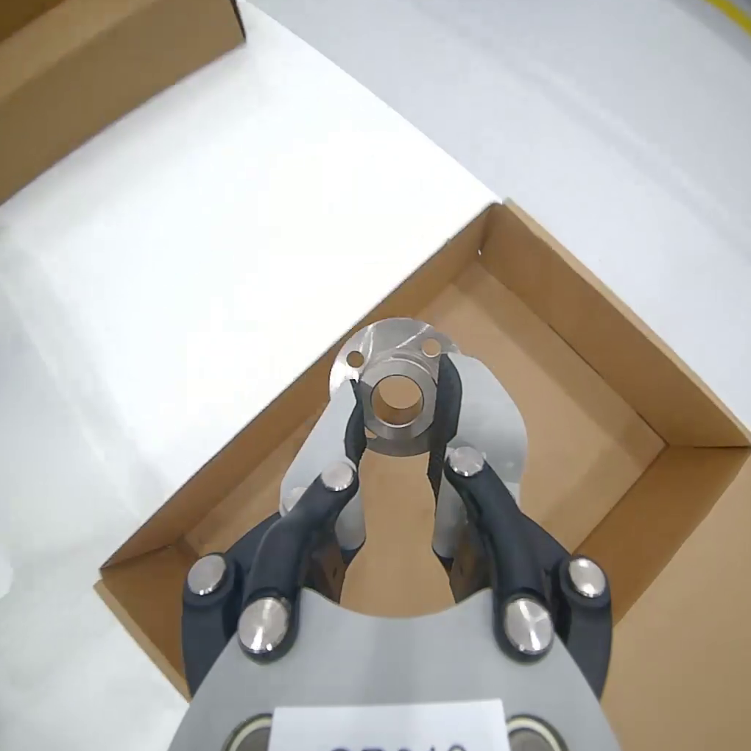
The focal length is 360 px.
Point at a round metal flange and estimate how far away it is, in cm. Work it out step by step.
Position in the image: (391, 347)
Endpoints: (368, 447), (407, 318)
Span in the image = sqrt((407 - 368)^2 + (447 - 318)^2) = 135 px
Physical span ≈ 4.9 cm
Depth = focal length * physical span / span in the image = 360 * 4.9 / 135 = 13.1 cm
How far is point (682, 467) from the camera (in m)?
0.22
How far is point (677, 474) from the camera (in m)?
0.22
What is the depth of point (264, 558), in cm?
6.6
